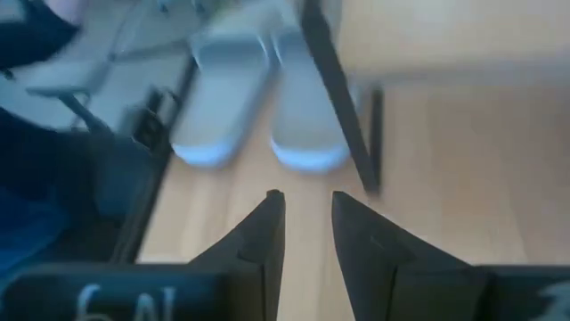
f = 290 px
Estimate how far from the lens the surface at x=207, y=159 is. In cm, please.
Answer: 30.2 centimeters or so.
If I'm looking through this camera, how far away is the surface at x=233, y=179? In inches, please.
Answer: Its depth is about 11.8 inches.
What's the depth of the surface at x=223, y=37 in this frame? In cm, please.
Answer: 34.2 centimeters, roughly.
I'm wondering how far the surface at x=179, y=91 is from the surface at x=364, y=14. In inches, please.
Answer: About 10.4 inches.
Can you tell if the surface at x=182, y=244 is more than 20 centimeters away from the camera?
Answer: Yes
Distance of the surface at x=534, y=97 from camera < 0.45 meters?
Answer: Yes
